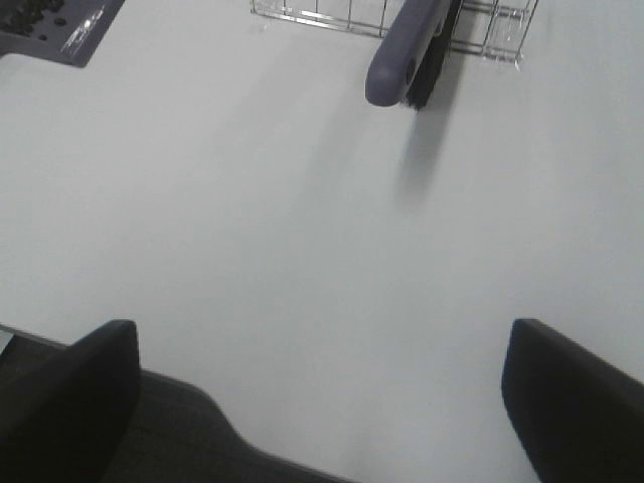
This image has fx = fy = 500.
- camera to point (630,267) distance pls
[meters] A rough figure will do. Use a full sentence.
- The z-distance from the camera to point (630,267) is 0.40 m.
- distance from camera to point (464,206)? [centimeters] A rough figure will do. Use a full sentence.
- Along the camera's viewing axis, point (464,206) is 43 cm out.
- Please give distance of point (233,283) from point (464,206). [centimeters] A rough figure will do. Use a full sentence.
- distance from point (233,283) to point (464,206) is roughly 20 cm
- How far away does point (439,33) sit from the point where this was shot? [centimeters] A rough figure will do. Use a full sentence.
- From the lens, point (439,33) is about 47 cm away.
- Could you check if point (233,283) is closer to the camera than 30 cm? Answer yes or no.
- no
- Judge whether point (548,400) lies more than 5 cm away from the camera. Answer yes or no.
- yes
